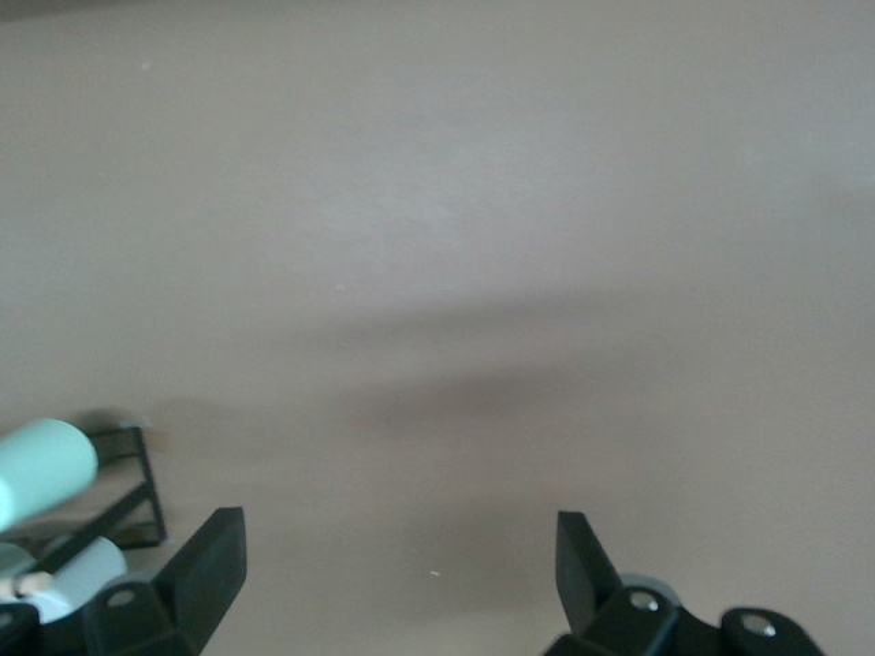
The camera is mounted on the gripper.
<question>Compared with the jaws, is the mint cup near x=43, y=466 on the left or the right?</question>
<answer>left</answer>
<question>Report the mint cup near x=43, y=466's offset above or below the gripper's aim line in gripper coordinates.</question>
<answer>down 0.083 m</answer>
